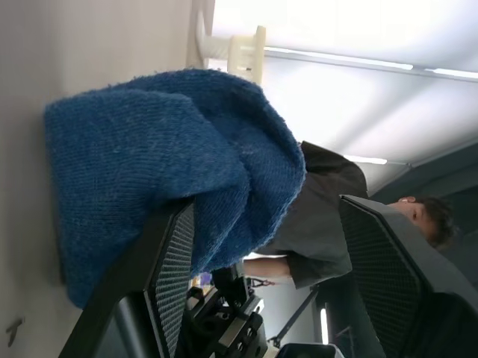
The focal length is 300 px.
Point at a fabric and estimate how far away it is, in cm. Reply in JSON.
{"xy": [135, 145], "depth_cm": 8.8}
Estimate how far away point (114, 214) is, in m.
0.092
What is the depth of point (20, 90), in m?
0.079
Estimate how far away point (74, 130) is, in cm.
8.9
